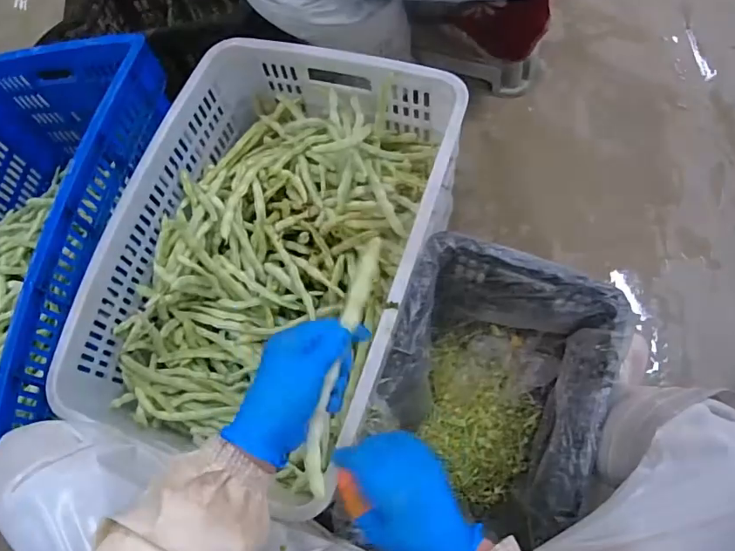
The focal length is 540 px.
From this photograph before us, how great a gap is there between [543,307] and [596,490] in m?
0.255

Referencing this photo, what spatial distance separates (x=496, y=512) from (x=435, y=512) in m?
0.412

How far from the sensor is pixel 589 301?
65.9 centimetres

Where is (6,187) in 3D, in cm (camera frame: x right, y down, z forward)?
(-69.8, -20.0, 86.7)

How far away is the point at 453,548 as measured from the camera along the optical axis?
359 mm

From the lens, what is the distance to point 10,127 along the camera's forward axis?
833 millimetres

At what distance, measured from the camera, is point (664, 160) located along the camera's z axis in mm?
863

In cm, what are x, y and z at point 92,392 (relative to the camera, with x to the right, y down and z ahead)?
(-36.1, 14.1, 62.2)

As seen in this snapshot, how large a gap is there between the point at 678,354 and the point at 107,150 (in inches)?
36.45

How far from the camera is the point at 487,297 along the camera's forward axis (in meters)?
0.747

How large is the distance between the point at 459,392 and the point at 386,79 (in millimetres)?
451

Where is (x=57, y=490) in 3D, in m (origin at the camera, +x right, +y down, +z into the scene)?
(-0.282, 0.181, 0.394)

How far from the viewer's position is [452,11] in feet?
2.640

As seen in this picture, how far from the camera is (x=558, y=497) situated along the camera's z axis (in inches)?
22.24

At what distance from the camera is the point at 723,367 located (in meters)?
0.749

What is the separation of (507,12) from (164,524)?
2.813ft

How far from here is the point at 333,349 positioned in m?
0.421
